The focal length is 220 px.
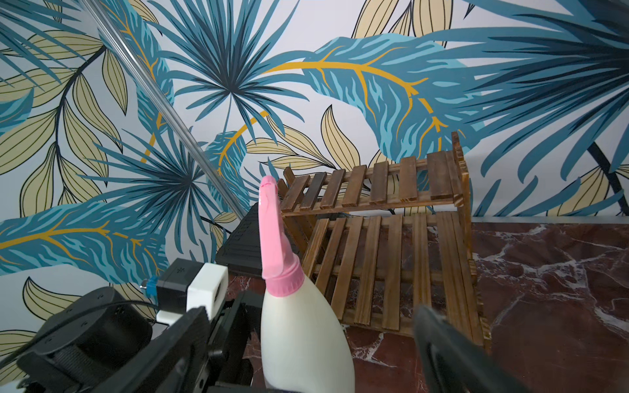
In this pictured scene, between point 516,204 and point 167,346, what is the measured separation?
69.2cm

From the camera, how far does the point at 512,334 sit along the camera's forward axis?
0.36m

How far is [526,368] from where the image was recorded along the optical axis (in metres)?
0.33

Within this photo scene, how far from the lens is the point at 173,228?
0.79 meters

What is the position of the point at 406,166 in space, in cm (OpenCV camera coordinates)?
(15.6, -4.0, 35.4)

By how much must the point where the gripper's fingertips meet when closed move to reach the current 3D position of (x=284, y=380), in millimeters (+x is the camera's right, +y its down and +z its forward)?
(-20, 86, 77)

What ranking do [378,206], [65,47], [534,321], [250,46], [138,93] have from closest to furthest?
[378,206], [534,321], [250,46], [65,47], [138,93]

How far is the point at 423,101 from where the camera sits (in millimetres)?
468

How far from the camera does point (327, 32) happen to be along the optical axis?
46.4cm

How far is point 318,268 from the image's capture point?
43.7 cm

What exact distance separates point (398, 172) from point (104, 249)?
802mm

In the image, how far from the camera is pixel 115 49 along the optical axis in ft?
2.20

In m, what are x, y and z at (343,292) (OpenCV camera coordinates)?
(0.058, 0.156, 0.372)

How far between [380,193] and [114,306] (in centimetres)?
32.2

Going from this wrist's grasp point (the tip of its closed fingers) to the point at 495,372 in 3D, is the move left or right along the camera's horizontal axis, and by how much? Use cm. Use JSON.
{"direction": "right", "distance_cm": 5.0}

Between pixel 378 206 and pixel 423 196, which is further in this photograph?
pixel 378 206

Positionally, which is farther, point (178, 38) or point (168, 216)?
point (168, 216)

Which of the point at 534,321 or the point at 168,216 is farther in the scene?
the point at 168,216

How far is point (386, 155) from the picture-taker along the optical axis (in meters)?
0.57

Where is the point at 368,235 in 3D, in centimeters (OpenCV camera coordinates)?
(11.8, 7.8, 44.2)

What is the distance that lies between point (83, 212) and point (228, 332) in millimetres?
658

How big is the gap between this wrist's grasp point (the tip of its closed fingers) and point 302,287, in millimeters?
79

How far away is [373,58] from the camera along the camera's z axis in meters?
0.46

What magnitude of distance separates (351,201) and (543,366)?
1.187ft

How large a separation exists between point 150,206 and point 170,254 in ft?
0.56

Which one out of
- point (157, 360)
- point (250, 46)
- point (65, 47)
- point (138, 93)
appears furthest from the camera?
point (138, 93)

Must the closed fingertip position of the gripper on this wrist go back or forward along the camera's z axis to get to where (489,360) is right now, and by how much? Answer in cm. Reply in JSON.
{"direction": "back", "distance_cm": 3.1}
